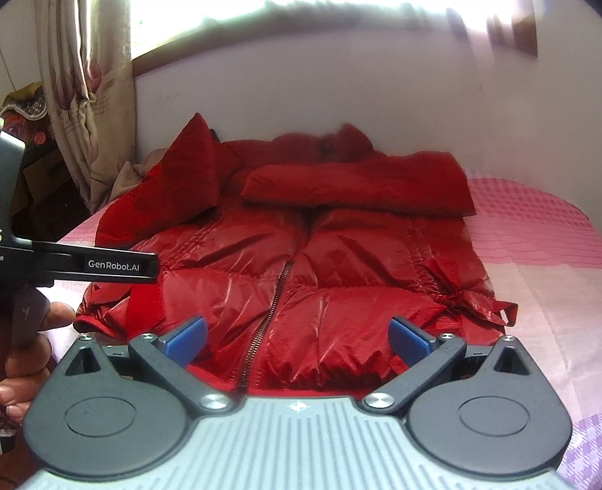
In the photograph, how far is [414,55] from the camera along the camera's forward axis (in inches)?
15.01

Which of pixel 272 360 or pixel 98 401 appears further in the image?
pixel 272 360

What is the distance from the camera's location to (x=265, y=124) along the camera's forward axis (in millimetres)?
556

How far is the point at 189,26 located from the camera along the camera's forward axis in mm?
464

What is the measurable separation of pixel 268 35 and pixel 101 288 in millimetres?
526

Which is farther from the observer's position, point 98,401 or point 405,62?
point 405,62

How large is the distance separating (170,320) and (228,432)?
185 millimetres

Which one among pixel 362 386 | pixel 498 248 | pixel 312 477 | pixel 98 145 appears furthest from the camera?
pixel 98 145

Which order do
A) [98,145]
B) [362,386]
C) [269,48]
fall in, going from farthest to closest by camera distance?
1. [98,145]
2. [269,48]
3. [362,386]

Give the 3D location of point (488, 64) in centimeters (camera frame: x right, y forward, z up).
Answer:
(34.7, 33.3, 33.9)

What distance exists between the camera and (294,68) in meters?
0.47

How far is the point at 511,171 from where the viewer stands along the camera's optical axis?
0.43 meters

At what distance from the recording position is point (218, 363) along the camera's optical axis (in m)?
0.19

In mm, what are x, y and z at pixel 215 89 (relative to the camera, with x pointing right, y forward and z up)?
(-182, 536, 363)

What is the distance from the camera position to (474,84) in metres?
0.37

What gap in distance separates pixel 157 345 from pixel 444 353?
0.301ft

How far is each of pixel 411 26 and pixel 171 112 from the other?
1.932ft

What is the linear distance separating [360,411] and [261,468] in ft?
0.08

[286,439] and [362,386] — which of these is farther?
[362,386]

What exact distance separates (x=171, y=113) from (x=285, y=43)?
0.35 meters

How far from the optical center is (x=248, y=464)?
0.04 metres

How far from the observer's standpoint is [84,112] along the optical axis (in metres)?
0.58

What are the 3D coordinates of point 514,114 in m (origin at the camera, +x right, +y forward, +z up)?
(0.408, 0.361, 0.259)
